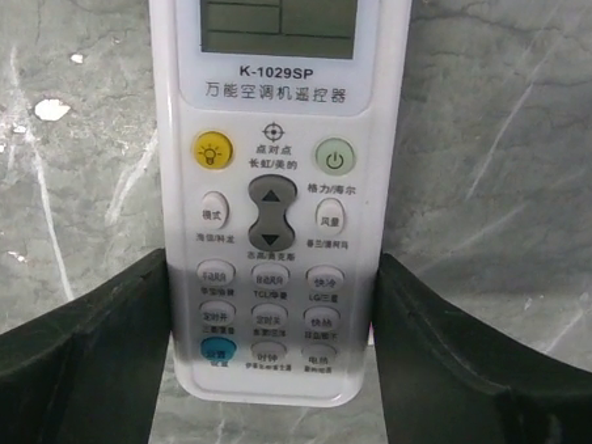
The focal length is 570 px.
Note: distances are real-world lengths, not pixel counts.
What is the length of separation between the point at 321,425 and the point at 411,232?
0.248 feet

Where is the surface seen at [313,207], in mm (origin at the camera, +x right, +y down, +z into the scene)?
(4, -3, 122)

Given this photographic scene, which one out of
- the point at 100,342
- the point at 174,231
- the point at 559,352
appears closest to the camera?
the point at 100,342

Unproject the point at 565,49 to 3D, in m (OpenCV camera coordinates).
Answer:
(0.061, -0.039, 0.126)

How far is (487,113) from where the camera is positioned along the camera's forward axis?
0.134 m

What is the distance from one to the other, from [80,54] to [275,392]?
96 mm

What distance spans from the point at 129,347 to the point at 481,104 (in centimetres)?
9.4

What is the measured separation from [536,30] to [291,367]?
0.321 ft

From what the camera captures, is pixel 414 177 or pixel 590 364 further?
pixel 590 364

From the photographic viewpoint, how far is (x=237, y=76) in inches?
4.26

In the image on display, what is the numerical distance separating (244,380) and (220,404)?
42 millimetres

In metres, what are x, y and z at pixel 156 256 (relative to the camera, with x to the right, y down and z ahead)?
(-0.033, 0.008, 0.136)

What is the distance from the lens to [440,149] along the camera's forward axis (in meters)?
0.139

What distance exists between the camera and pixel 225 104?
0.111 meters

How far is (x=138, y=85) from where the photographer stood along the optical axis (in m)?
0.133

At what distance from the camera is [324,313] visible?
5.32 inches

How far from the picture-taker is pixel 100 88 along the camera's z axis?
5.27 inches

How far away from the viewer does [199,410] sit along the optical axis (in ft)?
0.608

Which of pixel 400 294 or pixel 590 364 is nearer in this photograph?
pixel 400 294

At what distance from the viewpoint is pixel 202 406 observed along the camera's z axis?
18.4 centimetres

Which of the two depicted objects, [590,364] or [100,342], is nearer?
[100,342]

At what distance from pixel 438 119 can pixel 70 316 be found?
0.299 feet

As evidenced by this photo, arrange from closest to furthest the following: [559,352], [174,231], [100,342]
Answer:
[100,342], [174,231], [559,352]
